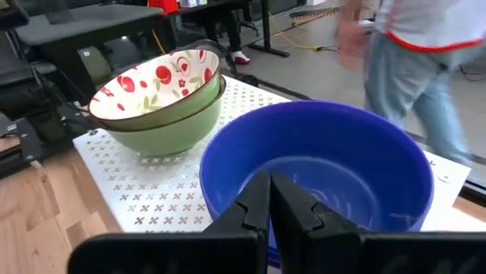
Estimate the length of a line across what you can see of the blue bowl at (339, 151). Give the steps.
True size ≈ 11.9 cm
Opposite edges: (203, 155), (430, 172)
Size in pixels = √((430 - 203)² + (172 - 155)²) = 228 px
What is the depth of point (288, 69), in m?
2.73
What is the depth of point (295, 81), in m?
2.49
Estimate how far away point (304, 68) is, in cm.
272.3
